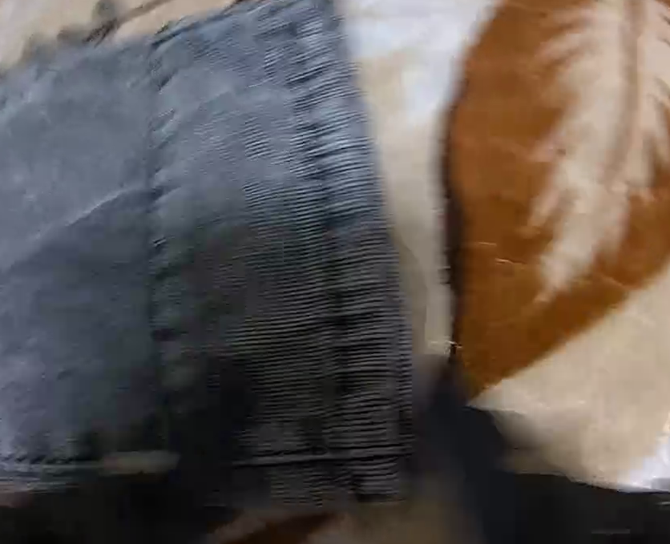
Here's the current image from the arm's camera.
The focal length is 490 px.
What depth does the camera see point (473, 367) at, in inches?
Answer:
4.7 in
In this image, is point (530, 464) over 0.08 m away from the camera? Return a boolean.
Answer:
true
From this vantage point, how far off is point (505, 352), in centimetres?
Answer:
12.0 cm
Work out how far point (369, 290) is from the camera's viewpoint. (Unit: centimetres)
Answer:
12.7 cm
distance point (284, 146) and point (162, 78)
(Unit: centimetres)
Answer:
6.1 cm
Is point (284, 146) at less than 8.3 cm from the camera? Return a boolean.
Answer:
false
